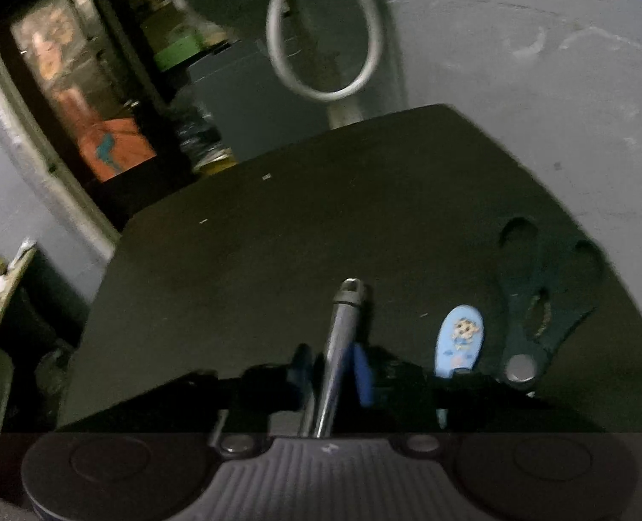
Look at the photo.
Is point (454, 267) at less than 8.6 cm from the camera? Answer in JSON.
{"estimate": false}
From the camera, how far is point (218, 260)? Measure in cm. Answer in JSON.
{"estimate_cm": 26.5}
depth of point (169, 46)
Measure in cm. Answer in JSON.
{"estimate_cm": 131.2}
